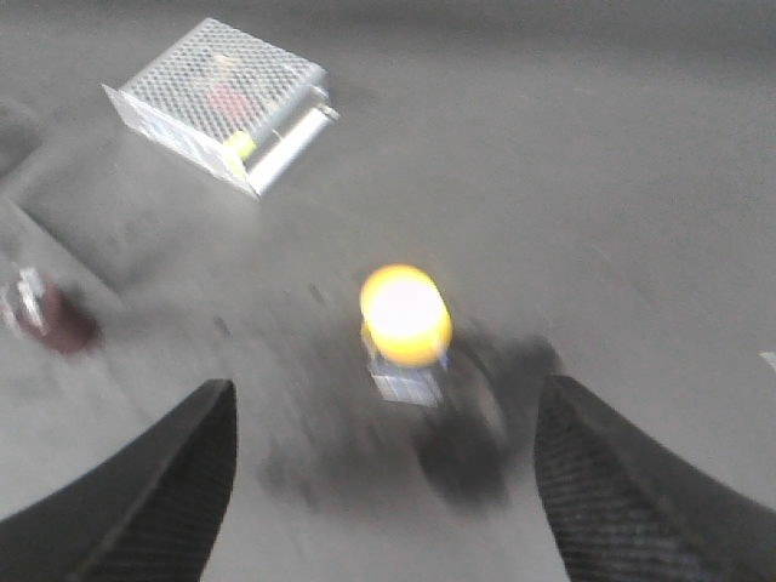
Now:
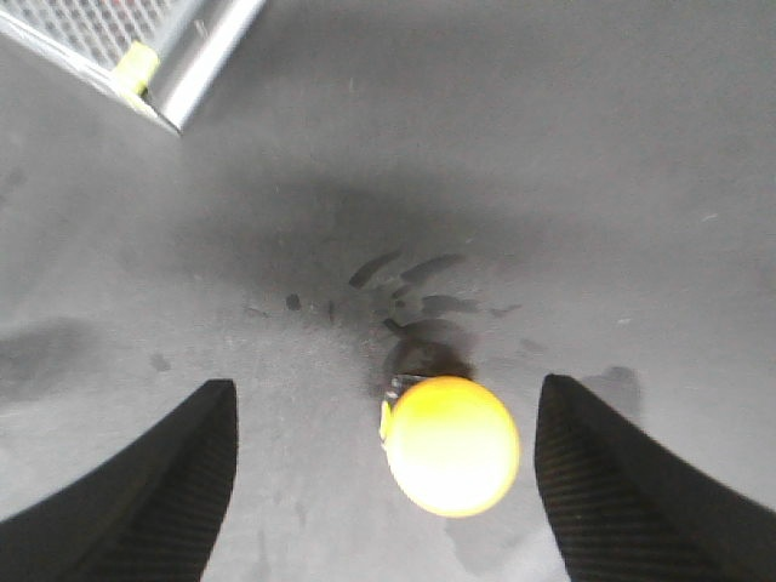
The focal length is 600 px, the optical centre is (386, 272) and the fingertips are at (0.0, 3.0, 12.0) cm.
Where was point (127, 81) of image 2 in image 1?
[233, 151]
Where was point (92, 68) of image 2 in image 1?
[213, 144]
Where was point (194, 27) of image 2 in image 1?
[275, 134]
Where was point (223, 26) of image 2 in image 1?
[293, 134]
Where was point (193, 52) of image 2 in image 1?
[273, 146]
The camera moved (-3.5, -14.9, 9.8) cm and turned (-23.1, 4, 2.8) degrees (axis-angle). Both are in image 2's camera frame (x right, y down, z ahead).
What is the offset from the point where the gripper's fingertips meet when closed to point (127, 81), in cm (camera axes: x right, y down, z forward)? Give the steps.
Match in image 1: (233, 151)
Lens distortion: small
Without the rotation = (233, 151) rotated by (23.1, -4, -2.8) degrees = (139, -136)
Parallax in y = -136 - 81 = -217 px
Pixels from centre = -136 - 272 = -408 px
Depth = (focal length × move down - pixels from centre × move ahead) / parallax = (600 × (-14.9) - (-408) × 9.8) / (-217) = (-8940 - (-3998.4)) / (-217) = -4941.6 / (-217) = 22.8 cm
Right of the camera ≈ -9.7 cm
Down from the camera ≈ -7.2 cm
From the fingertips = (right, down, depth) - fingertips = (-9.7, -7.2, 22.8) - (0.0, 3.0, 12.0) = (-9.7, -10.2, 10.8) cm
Between the fingers? no
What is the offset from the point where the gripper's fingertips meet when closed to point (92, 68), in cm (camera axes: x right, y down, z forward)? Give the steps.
Match in image 1: (213, 144)
Lens distortion: small
Without the rotation = (213, 144) rotated by (23.1, -4, -2.8) degrees = (113, -146)
Parallax in y = -146 - 68 = -214 px
Pixels from centre = -146 - 272 = -418 px
Depth = (focal length × move down - pixels from centre × move ahead) / parallax = (600 × (-14.9) - (-418) × 9.8) / (-214) = (-8940 - (-4096.4)) / (-214) = -4843.6 / (-214) = 22.6 cm
Right of the camera ≈ -10.9 cm
Down from the camera ≈ -7.6 cm
From the fingertips = (right, down, depth) - fingertips = (-10.9, -7.6, 22.6) - (0.0, 3.0, 12.0) = (-10.9, -10.6, 10.6) cm
Between the fingers? no
